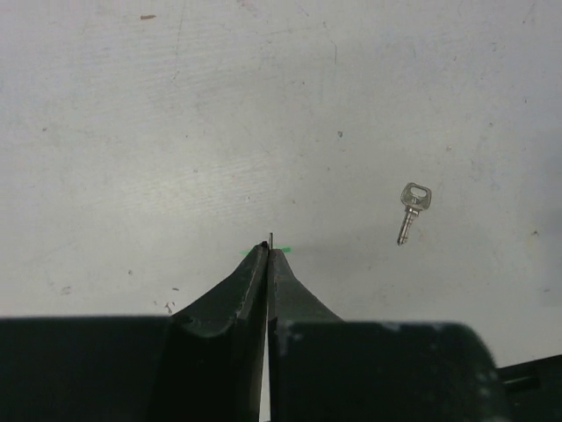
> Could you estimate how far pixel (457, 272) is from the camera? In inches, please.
Roughly 11.5 inches.
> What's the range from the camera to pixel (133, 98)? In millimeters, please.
Roughly 280 millimeters.
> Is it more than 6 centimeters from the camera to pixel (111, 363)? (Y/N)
N.
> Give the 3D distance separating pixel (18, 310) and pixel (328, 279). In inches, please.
Roughly 9.9 inches.
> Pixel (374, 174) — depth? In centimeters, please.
Roughly 28.9 centimeters.
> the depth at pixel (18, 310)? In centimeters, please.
Roughly 27.2 centimeters.
